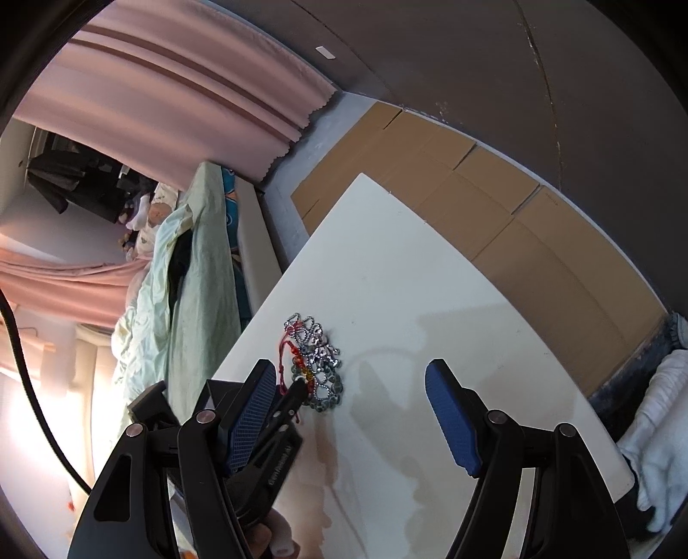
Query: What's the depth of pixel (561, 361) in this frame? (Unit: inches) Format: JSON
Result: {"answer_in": 15.7}
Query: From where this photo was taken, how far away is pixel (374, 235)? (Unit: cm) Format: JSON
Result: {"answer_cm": 23.5}
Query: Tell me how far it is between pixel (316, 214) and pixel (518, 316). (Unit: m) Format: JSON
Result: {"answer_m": 1.048}
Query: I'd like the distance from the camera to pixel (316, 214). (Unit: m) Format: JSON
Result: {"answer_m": 1.093}
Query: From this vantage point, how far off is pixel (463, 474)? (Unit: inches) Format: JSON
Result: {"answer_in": 5.2}
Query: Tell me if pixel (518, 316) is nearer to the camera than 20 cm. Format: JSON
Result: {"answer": true}
